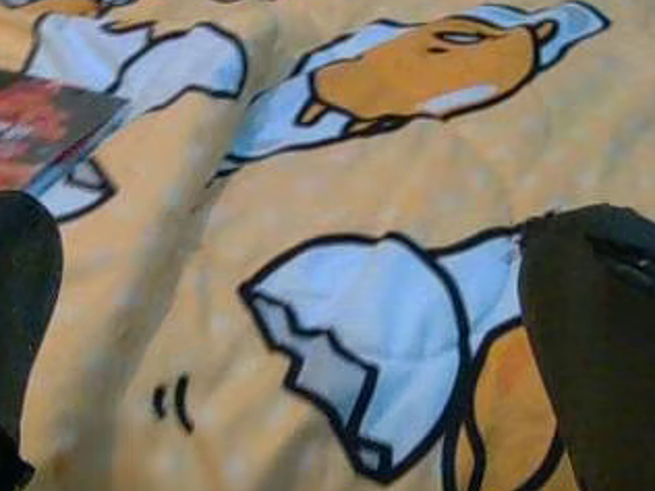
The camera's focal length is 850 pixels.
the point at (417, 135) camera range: 0.45 meters
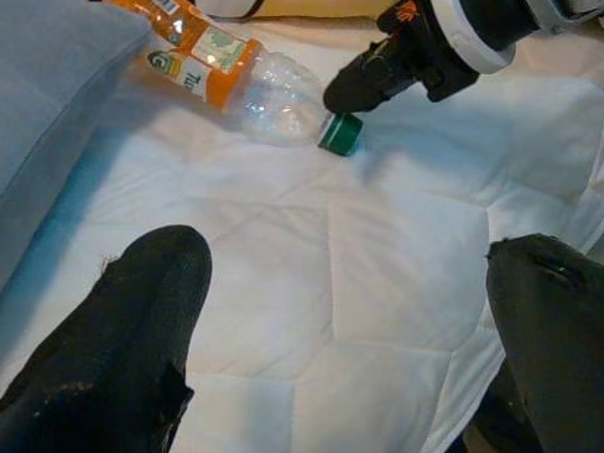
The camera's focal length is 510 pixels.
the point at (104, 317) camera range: 0.07 meters
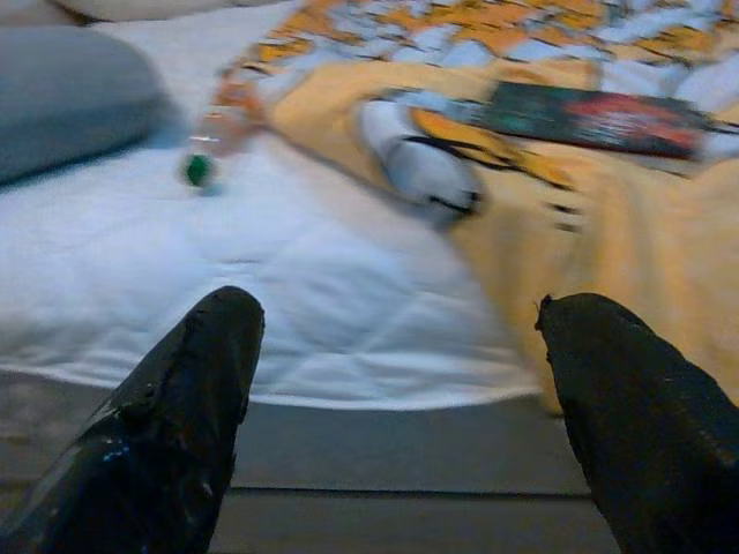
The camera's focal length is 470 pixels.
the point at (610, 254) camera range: 0.30 meters
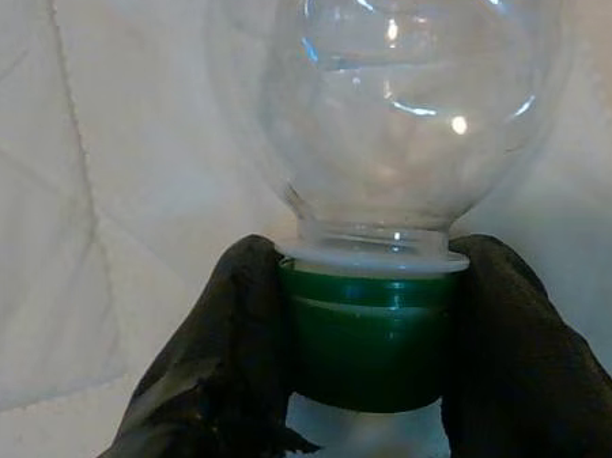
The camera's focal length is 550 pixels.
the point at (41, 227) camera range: 0.11 meters
